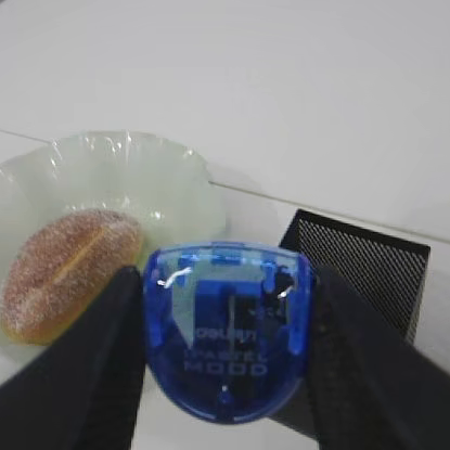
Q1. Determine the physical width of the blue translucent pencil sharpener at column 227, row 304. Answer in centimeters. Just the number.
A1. 3.3

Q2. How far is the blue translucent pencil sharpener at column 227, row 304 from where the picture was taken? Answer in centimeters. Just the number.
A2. 10.8

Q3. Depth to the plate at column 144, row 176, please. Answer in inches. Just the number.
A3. 17.8

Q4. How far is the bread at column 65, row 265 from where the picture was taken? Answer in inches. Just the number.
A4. 14.0

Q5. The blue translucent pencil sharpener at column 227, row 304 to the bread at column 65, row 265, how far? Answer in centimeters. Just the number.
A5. 27.2

